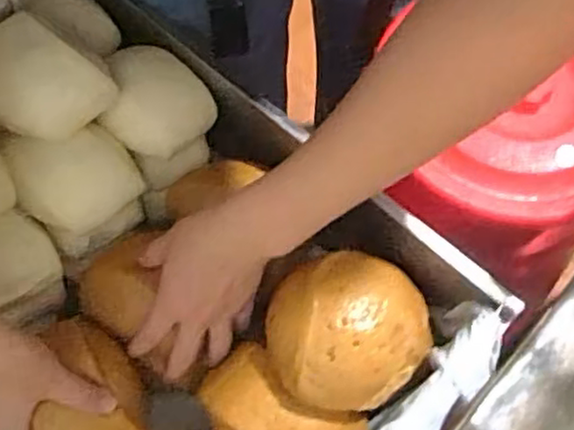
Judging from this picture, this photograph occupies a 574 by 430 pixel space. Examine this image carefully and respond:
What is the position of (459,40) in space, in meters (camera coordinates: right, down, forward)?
(0.093, -0.094, 0.379)

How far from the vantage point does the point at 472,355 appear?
0.489m

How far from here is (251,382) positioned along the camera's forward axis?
507mm

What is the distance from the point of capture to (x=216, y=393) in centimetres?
51.6

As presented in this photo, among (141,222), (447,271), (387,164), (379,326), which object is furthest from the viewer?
(141,222)

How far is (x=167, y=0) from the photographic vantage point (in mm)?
572

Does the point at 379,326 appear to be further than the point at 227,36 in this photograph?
No

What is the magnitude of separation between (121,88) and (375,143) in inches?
9.16

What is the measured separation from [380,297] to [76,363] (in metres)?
0.229

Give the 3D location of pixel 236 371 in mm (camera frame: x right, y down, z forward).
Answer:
(-38, 117, 515)

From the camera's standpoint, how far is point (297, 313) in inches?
19.11

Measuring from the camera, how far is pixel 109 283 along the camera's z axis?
1.793 feet

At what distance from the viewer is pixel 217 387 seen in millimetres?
517

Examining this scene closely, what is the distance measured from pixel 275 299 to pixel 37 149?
0.220 meters

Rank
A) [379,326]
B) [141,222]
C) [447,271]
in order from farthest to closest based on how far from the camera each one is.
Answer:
[141,222], [447,271], [379,326]

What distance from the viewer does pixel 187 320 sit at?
50.6cm

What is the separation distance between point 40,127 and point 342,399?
295 mm

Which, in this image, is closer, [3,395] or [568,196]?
[3,395]

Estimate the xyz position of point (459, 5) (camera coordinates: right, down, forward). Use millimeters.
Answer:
(92, -111, 373)

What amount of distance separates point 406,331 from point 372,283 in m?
0.041

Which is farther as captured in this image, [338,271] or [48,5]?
[48,5]

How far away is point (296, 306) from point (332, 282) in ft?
0.101

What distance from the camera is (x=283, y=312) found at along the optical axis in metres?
0.499
